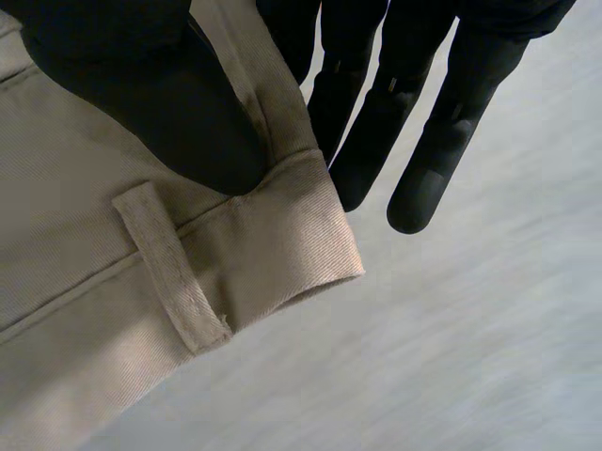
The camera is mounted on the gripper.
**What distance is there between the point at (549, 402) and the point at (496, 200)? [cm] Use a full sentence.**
A straight line from the point at (549, 402) to the point at (496, 200) would be 32.9 cm long.

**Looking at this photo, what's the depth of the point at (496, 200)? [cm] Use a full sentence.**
The depth of the point at (496, 200) is 61.3 cm.

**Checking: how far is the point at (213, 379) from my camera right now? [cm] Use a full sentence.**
The range from the camera to the point at (213, 379) is 49.1 cm.

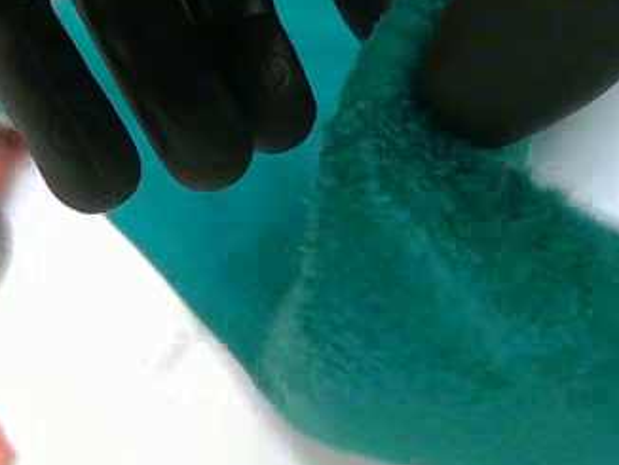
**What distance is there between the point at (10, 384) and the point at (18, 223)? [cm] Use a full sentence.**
A straight line from the point at (10, 384) to the point at (18, 223) would be 7.7 cm long.

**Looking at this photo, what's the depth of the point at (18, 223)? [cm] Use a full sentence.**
The depth of the point at (18, 223) is 33.4 cm.

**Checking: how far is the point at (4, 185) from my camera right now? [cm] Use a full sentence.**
The range from the camera to the point at (4, 185) is 35.3 cm.

